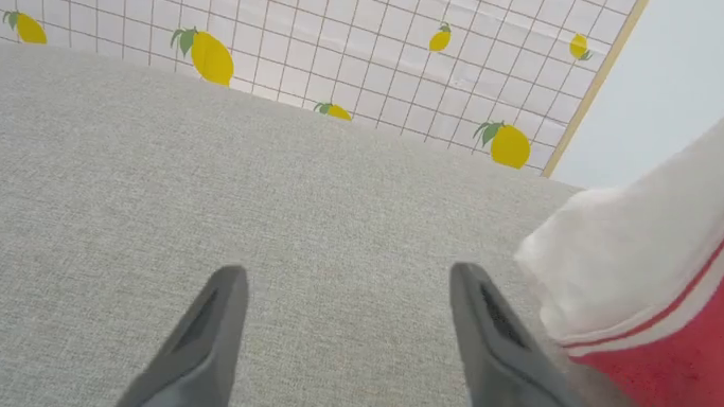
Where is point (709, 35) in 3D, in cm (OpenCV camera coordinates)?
(69.4, -33.6, 108.9)

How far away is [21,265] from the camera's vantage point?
0.22 m

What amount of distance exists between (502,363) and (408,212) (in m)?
0.27

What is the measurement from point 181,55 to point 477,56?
528 millimetres

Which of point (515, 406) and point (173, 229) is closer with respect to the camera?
point (515, 406)

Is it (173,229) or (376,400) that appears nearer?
(376,400)

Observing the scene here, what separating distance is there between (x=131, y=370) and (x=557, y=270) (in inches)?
6.97

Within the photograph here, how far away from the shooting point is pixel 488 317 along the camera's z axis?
8.9 cm

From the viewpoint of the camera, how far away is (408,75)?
95.3 centimetres

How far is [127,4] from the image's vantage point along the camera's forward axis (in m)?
0.90

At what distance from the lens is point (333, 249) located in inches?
11.32

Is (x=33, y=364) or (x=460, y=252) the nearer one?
(x=33, y=364)

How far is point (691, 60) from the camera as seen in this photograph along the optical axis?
3.632 feet

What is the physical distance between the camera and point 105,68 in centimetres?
43.1

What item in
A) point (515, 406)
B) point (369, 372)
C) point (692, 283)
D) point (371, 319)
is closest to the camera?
point (515, 406)

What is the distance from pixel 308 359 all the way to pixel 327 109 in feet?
2.63

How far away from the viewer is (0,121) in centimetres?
31.2

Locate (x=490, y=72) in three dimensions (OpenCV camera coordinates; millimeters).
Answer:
(223, -230, 947)

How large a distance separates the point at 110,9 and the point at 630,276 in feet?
3.18

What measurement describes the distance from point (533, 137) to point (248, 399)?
2.982ft

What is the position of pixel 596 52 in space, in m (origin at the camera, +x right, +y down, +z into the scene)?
(0.397, -0.257, 0.925)

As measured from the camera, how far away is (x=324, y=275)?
267 mm

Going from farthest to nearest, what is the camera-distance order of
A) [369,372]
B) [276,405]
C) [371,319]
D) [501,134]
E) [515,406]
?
1. [501,134]
2. [371,319]
3. [369,372]
4. [276,405]
5. [515,406]
